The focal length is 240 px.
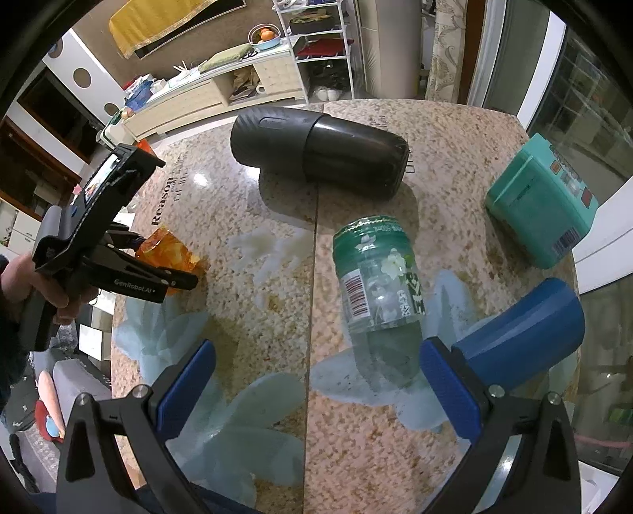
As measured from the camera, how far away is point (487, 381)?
129mm

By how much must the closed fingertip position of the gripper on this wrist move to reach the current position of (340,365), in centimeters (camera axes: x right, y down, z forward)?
(1.8, 4.9, 7.7)

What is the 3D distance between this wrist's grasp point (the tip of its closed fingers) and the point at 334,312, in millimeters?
92

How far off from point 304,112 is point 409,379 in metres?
0.271

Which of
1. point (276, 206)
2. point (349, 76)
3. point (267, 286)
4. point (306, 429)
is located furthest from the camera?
point (349, 76)

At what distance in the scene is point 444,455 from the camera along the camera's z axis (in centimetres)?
15.9

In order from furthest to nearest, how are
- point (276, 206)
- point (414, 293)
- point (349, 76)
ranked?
point (349, 76) > point (276, 206) > point (414, 293)

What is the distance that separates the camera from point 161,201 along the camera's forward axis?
316mm

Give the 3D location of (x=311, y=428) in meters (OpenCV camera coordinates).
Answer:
(-0.006, 0.149, 0.193)

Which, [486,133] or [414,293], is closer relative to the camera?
[414,293]

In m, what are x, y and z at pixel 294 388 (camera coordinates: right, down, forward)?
(-0.023, 0.111, 0.207)

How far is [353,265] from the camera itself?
0.168 metres

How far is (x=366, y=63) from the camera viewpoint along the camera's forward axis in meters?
1.035

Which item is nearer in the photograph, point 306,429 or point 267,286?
point 306,429

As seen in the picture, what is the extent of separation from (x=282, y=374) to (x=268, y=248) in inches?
5.05

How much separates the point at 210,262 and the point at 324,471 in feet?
0.850

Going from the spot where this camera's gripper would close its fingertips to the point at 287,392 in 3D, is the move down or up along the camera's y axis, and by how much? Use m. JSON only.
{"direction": "down", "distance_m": 0.080}

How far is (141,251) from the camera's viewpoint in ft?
0.655

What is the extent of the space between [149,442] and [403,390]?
0.199 meters

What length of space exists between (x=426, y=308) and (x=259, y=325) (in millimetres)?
160

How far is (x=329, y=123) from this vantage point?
0.193 metres

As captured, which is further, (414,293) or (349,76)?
(349,76)

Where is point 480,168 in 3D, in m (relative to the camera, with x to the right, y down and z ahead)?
(0.197, -0.124, 0.229)

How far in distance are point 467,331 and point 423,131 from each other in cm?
24.6

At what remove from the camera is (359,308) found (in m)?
0.163

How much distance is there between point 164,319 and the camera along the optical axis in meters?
0.256

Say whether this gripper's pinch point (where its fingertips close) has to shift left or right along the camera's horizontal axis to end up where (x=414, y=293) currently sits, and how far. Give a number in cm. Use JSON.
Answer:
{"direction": "right", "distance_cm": 6.5}
